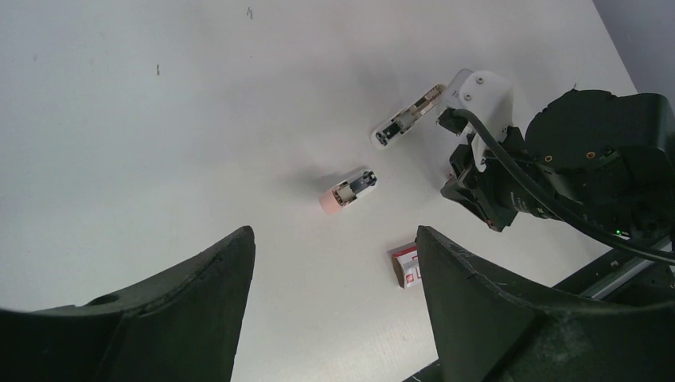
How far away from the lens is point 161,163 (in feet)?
1.145

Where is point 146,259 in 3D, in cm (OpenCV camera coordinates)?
(-18.6, 6.2, 32.7)

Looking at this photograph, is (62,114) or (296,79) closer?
(62,114)

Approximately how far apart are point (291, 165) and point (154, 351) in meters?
0.329

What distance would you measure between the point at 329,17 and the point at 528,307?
46.3cm

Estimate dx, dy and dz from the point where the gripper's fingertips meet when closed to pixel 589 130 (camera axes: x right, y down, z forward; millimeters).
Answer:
(149, -55, 51)

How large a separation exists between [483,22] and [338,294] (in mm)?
467

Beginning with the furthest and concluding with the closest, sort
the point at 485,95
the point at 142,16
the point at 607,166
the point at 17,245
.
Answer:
the point at 142,16 > the point at 17,245 > the point at 485,95 > the point at 607,166

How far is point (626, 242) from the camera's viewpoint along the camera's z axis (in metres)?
0.229

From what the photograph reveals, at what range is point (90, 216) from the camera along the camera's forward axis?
32.0cm

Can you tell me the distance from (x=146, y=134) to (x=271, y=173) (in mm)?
132

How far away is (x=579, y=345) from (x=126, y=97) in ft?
1.358

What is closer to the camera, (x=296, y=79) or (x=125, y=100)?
(x=125, y=100)

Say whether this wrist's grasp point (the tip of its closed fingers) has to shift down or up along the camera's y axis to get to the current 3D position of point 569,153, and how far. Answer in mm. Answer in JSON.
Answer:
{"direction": "up", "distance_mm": 42}

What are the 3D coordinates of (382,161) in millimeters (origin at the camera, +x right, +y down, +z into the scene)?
(52, -40, 428)

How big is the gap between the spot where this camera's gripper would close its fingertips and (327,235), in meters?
0.239

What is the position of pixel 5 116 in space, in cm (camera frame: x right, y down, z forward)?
(-31.0, -7.2, 31.6)

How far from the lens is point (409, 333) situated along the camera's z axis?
392mm

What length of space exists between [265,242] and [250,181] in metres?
0.068

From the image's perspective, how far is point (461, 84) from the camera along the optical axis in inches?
11.16

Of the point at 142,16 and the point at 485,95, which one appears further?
the point at 142,16

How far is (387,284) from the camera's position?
396mm

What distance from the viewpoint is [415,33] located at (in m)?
0.486

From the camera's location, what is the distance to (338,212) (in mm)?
396

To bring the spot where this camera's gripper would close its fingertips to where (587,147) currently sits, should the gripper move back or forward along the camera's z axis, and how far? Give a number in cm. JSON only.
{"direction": "forward", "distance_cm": 4.8}

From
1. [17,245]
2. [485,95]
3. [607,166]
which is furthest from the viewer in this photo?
[17,245]

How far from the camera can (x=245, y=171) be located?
0.373m
